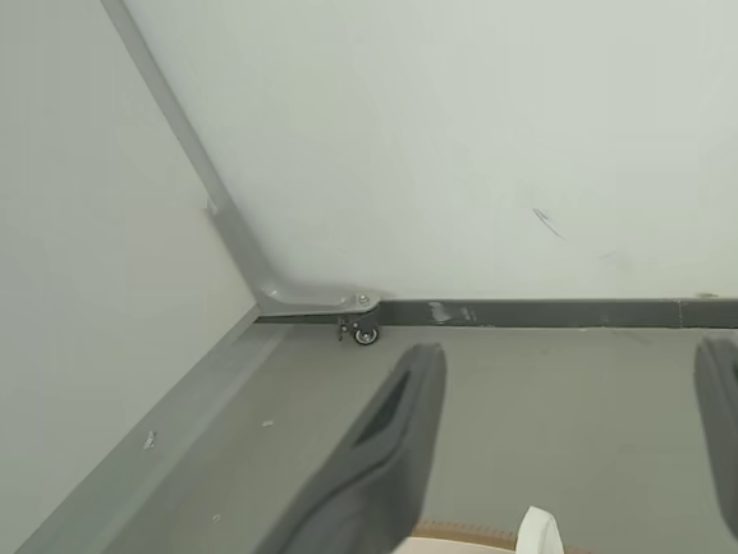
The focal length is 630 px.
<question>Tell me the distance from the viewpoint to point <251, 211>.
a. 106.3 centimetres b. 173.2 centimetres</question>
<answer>a</answer>
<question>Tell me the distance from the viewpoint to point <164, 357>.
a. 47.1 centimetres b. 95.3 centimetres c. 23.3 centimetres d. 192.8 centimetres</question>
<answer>b</answer>
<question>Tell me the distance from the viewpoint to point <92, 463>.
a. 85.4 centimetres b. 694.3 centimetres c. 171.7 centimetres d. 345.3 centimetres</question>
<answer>a</answer>
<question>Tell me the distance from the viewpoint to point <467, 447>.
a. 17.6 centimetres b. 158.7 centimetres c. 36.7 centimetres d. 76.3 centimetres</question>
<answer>d</answer>
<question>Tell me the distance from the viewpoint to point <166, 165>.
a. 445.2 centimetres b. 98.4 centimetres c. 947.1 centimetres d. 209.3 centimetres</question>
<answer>b</answer>
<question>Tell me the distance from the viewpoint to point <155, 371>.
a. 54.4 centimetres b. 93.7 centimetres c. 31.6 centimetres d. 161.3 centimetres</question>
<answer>b</answer>
